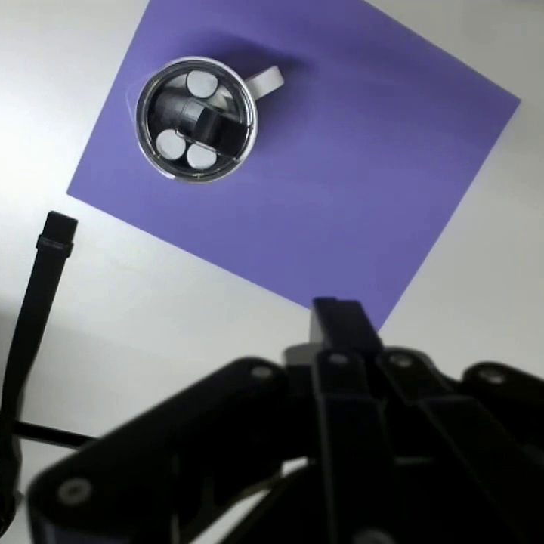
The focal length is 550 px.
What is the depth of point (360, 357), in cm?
13.1
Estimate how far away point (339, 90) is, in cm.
48.1
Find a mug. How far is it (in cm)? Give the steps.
Position in the image: (197, 123)
Edges: (198, 182), (214, 60)
Size in pixels = sqrt((214 - 198)^2 + (182 - 60)^2) = 123 px
Real size ≈ 8.3 cm
Distance = focal length * real size / size in pixels = 550 * 8.3 / 123 = 37.1 cm
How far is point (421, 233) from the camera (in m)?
0.53
